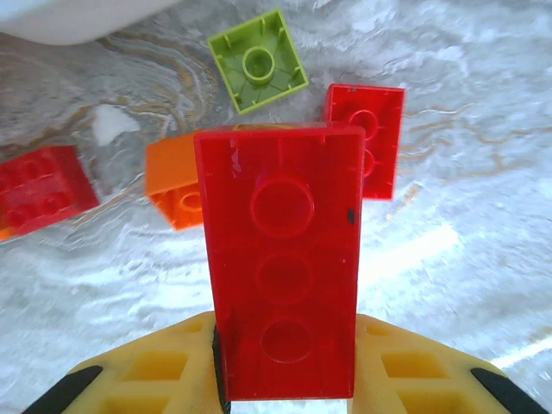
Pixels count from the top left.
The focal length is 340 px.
Prompt: 9 inches: is the green lego at (x=256, y=59) farther than that from the camera? Answer yes or no.
Response: no

Prompt: 3 inches: is the surface at (x=117, y=90) farther than that from the camera? Answer yes or no.
Response: yes

Prompt: 1.7 inches: is the long red lego at (x=285, y=266) farther than that from the camera? Answer yes or no.
Response: yes

Prompt: 9 inches: is the surface at (x=184, y=27) farther than that from the camera? Answer yes or no.
Response: no

